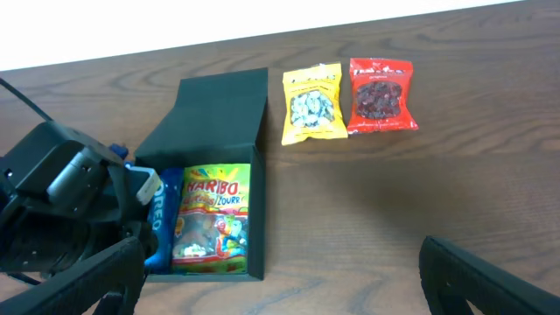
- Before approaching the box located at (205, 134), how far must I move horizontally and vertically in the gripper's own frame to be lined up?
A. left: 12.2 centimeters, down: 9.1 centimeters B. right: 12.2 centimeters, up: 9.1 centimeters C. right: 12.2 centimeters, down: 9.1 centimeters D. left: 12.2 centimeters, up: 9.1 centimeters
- A. left: 12.2 centimeters, down: 9.1 centimeters
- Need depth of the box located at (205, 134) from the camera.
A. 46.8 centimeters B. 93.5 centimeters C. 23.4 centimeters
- A. 46.8 centimeters
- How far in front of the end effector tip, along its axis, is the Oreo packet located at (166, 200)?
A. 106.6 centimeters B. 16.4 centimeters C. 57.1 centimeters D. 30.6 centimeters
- D. 30.6 centimeters
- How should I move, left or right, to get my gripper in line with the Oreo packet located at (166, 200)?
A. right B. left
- B. left
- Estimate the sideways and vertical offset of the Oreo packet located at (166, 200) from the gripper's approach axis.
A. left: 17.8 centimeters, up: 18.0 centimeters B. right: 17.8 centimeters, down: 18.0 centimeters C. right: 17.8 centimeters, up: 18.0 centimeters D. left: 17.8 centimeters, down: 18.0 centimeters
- D. left: 17.8 centimeters, down: 18.0 centimeters
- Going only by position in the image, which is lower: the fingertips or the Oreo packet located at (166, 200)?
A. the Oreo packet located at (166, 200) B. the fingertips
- B. the fingertips
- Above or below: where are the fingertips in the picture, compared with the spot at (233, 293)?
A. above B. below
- A. above
